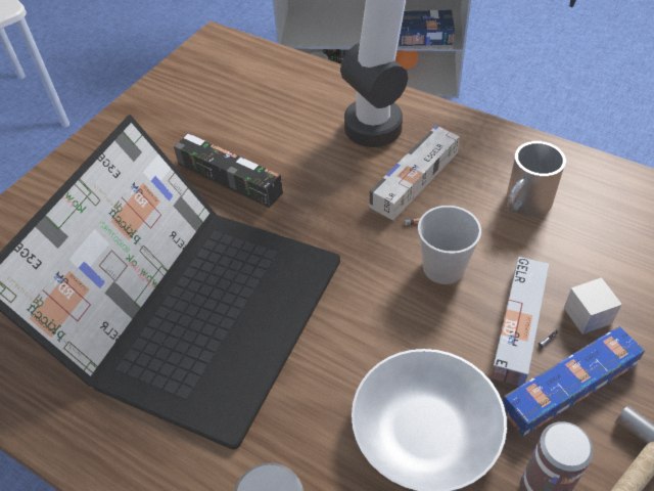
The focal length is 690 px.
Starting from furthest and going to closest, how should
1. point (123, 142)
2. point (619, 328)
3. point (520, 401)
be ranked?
point (123, 142) > point (619, 328) > point (520, 401)

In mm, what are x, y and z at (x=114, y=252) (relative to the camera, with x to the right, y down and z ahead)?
(-293, 9, 961)

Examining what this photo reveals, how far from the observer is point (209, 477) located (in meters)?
0.843

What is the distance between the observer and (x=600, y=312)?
91.4 centimetres

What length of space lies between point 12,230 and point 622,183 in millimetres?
984

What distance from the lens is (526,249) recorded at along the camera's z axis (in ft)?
3.426

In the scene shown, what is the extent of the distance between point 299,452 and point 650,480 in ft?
1.367

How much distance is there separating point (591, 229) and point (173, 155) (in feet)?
2.296

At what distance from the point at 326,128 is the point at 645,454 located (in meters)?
0.724

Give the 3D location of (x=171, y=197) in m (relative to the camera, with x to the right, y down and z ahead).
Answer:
(-0.233, -0.071, 1.040)

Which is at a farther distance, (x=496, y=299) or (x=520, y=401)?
(x=496, y=299)

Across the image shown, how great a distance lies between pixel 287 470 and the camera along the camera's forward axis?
732 millimetres

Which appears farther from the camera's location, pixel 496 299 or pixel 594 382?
pixel 496 299

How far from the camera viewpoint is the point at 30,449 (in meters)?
0.876

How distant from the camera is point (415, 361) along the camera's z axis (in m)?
0.903

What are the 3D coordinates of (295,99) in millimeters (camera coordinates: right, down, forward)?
(-58, -271, 1291)

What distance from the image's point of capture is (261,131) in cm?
123.9

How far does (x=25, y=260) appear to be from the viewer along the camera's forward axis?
86.7 centimetres

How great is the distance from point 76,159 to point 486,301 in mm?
740

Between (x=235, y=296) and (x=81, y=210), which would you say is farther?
(x=235, y=296)

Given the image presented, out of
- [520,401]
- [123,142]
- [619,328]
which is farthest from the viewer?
[123,142]

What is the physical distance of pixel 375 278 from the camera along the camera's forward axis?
3.351 feet

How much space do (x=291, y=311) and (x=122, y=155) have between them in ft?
1.070
